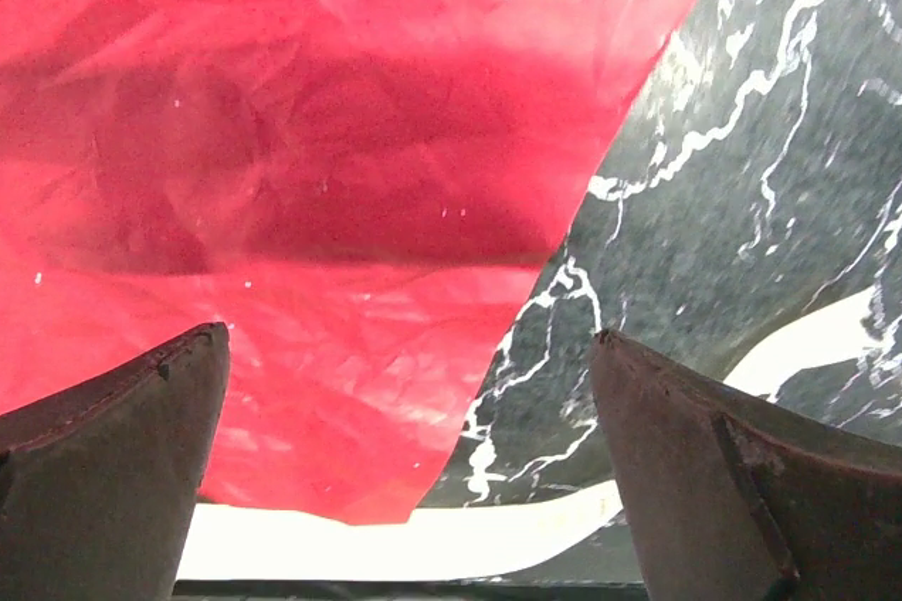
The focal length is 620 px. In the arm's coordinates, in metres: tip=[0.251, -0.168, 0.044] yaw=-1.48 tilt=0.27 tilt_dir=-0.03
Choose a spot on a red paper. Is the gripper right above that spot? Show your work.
Red paper: at (257, 125)
Where the gripper would land: (404, 278)
Offset right in the picture ≈ -0.034 m
Offset up in the picture ≈ 0.045 m
Picture right, in the arm's axes = (cos(yaw), sin(yaw)) = (cos(-1.48), sin(-1.48)) = (0.091, -0.996)
Picture up, in the arm's axes = (-sin(yaw), cos(yaw)) = (0.996, 0.091)
Move = offset right × picture right + offset up × picture up = -0.034 × (0.091, -0.996) + 0.045 × (0.996, 0.091) = (0.042, 0.038) m
Goal = tip + move = (0.251, -0.168) + (0.042, 0.038) = (0.293, -0.130) m
Length of the move = √(0.042² + 0.038²) = 0.057 m
Lined up (within 0.02 m)? 0.057 ≥ 0.02, so no
